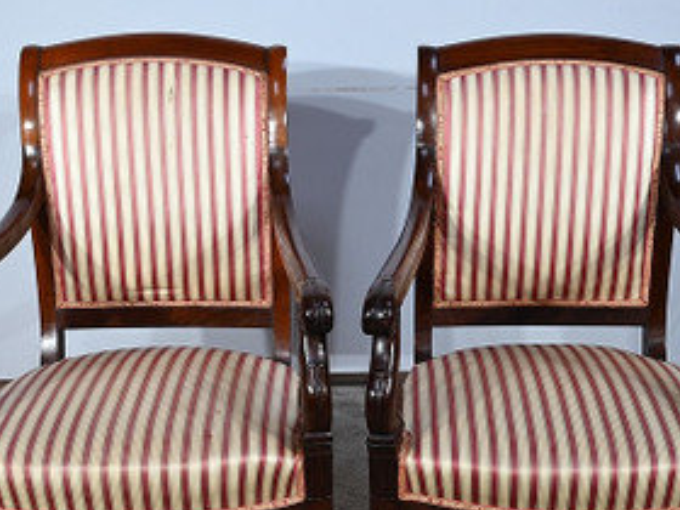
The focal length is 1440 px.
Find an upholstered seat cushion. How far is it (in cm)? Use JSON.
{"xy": [134, 440], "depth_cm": 190.7}
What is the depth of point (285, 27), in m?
2.588
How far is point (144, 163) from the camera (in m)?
2.144
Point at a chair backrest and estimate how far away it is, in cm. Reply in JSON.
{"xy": [547, 178], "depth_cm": 213.9}
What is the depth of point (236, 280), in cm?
219.0
